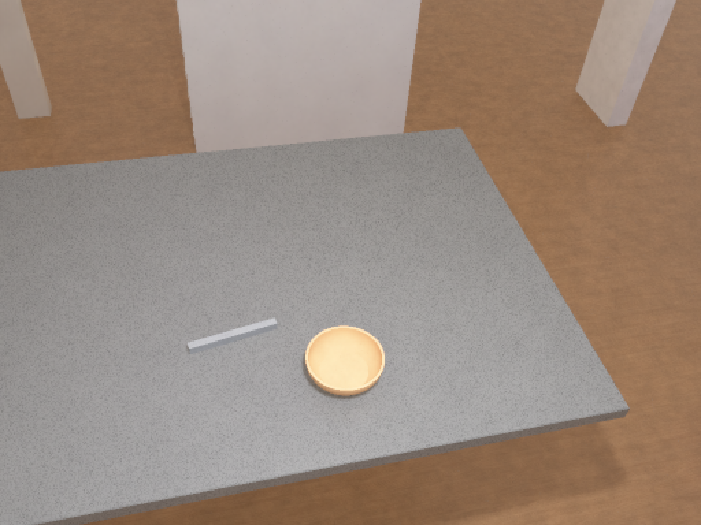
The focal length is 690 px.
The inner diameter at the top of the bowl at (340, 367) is 4.8 inches.
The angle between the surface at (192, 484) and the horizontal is 1 deg.
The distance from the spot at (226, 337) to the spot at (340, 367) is 8.0 inches.
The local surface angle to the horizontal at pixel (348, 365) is 0 deg.
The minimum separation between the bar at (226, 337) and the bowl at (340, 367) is 3.4 inches.
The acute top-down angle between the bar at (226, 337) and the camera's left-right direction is 23 deg.
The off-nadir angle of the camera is 45 deg.
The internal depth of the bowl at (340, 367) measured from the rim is 1.5 inches.
